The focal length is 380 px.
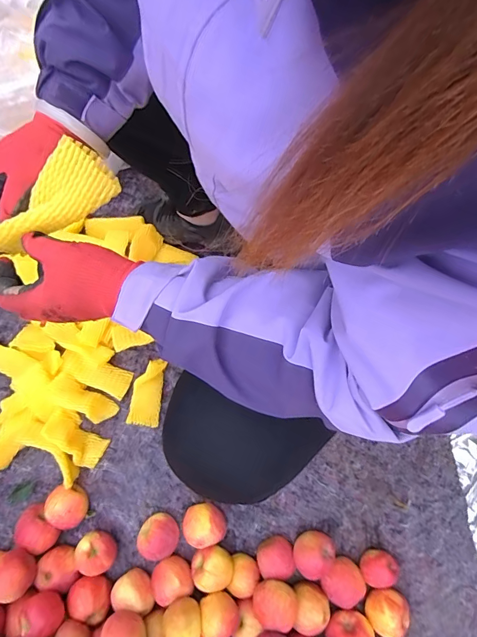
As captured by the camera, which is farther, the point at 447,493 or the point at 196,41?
the point at 447,493

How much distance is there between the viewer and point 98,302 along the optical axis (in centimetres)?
34.5

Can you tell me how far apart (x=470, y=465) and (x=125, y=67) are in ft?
3.054

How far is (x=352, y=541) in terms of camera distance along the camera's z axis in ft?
2.465

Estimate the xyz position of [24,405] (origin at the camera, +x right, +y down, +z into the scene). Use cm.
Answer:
(-42.6, 17.4, 75.6)

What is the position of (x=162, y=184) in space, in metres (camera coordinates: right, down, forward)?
(-0.152, -0.265, 0.753)

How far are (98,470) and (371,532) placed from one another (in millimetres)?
565

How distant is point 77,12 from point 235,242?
0.547 meters

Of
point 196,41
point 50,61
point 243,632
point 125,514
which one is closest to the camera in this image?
point 196,41

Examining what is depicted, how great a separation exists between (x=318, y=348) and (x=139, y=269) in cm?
17.6

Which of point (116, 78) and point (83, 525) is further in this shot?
point (83, 525)

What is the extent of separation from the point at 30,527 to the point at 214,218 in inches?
28.24

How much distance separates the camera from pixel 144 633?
0.658 m

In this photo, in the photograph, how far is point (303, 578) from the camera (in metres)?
0.718

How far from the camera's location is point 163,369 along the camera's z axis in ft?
2.712

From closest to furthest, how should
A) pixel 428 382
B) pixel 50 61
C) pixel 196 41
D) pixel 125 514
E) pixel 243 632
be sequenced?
pixel 196 41 → pixel 428 382 → pixel 50 61 → pixel 243 632 → pixel 125 514

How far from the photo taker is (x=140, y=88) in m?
0.396

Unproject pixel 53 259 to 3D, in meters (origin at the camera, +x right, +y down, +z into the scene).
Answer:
(-0.173, -0.055, 0.355)

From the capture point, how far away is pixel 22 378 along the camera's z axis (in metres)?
0.771

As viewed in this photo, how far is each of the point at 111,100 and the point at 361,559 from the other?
85.0 centimetres

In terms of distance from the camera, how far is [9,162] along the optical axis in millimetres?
376

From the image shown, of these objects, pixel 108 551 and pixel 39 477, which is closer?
pixel 108 551

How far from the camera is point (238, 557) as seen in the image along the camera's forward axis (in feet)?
2.386
